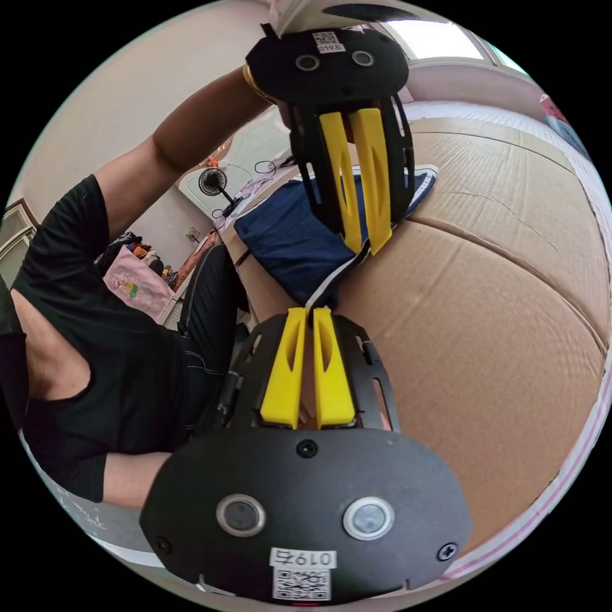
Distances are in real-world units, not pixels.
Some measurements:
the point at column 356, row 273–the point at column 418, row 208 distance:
25.0 cm.
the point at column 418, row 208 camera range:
35.7 cm.
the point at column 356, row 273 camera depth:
37.2 cm.
